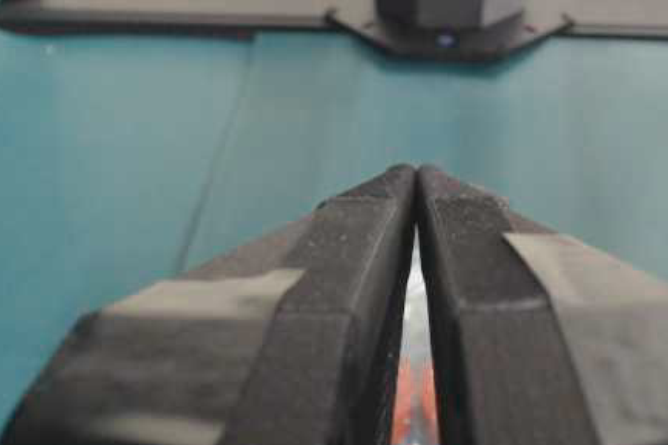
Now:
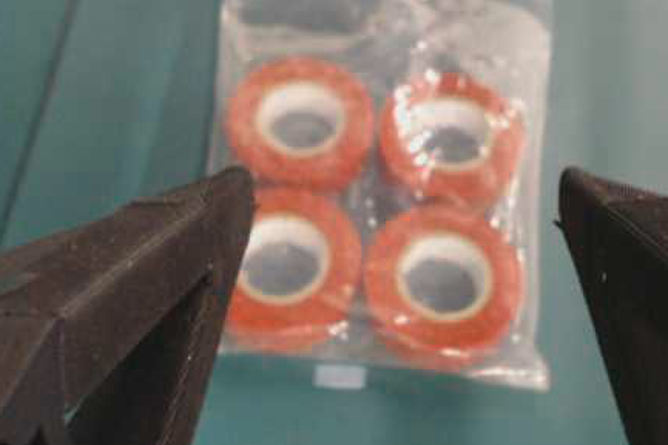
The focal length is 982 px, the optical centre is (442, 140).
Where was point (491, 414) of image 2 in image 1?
out of view
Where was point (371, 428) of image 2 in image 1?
out of view
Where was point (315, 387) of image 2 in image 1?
out of view
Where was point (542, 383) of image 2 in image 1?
out of view
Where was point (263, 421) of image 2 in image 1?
out of view
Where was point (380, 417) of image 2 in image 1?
out of view
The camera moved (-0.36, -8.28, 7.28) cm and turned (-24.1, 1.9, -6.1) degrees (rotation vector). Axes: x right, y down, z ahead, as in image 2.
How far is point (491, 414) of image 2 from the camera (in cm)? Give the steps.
Same point in image 1: out of view, so can't triangulate
Depth by eye ≈ 33.9 cm
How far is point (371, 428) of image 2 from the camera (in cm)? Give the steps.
Same point in image 1: out of view, so can't triangulate
Depth by eye ≈ 33.2 cm
